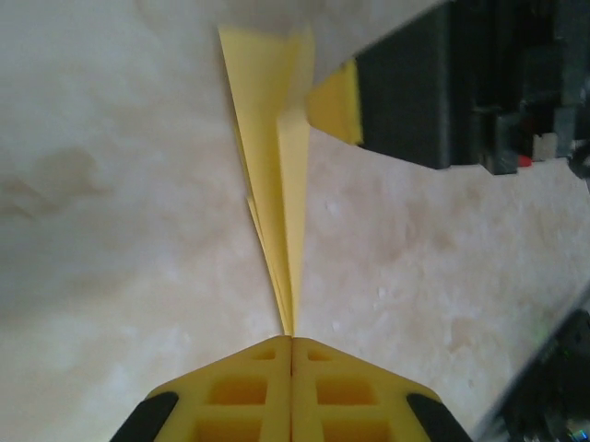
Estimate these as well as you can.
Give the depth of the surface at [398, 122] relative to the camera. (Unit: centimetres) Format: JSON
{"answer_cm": 14.2}
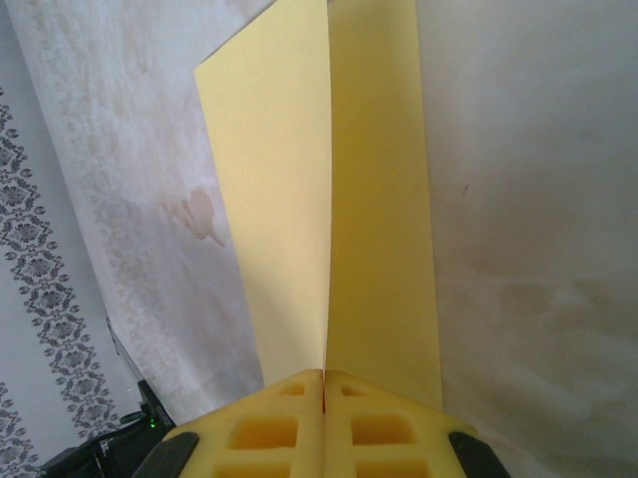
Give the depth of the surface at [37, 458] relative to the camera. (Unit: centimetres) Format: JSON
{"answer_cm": 67.8}
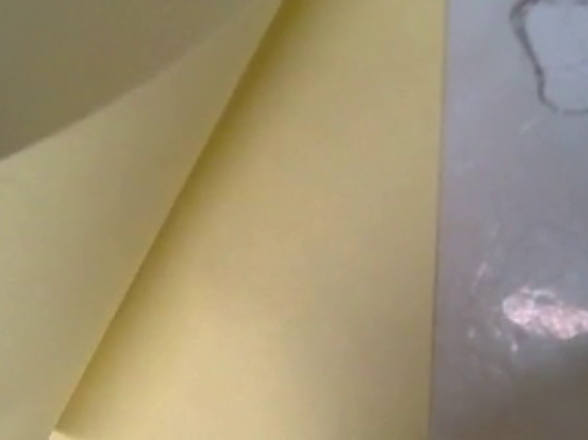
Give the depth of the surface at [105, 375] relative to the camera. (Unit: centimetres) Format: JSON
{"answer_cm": 12.4}
